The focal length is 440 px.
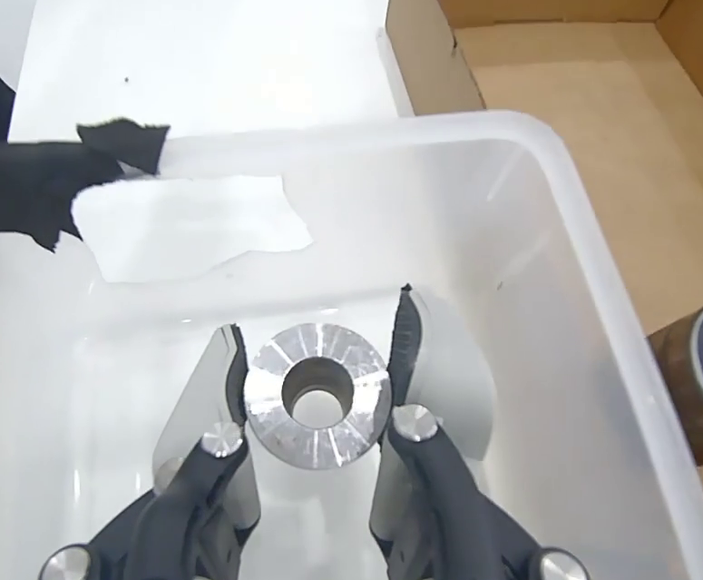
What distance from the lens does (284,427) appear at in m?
0.101

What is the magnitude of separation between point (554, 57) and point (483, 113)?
0.694ft

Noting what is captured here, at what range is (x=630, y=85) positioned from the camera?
0.288 metres

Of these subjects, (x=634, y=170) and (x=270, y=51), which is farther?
(x=270, y=51)

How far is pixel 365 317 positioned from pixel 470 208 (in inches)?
2.91

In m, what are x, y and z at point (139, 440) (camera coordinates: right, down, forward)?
(-0.091, 0.064, 0.176)

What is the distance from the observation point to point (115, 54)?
0.910ft

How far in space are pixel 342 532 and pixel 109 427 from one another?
0.108 metres

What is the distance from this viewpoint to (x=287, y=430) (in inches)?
3.96

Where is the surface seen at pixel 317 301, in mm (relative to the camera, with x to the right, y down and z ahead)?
(-17, 6, 207)

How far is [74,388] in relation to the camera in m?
0.182

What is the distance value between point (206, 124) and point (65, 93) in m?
0.092

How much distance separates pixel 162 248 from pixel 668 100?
0.322 meters

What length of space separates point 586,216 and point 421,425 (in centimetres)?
7.6

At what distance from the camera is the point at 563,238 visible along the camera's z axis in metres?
0.121

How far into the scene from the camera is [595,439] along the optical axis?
0.368ft

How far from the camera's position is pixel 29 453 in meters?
0.167

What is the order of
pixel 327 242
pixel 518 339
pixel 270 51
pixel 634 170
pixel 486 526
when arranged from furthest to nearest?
pixel 270 51
pixel 634 170
pixel 327 242
pixel 518 339
pixel 486 526

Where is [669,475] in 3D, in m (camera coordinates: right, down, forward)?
(0.070, 0.041, 0.092)

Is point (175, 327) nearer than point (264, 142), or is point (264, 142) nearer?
point (264, 142)

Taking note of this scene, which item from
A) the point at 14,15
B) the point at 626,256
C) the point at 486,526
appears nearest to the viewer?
the point at 486,526

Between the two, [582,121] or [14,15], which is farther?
[14,15]

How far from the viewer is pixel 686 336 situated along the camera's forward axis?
136mm
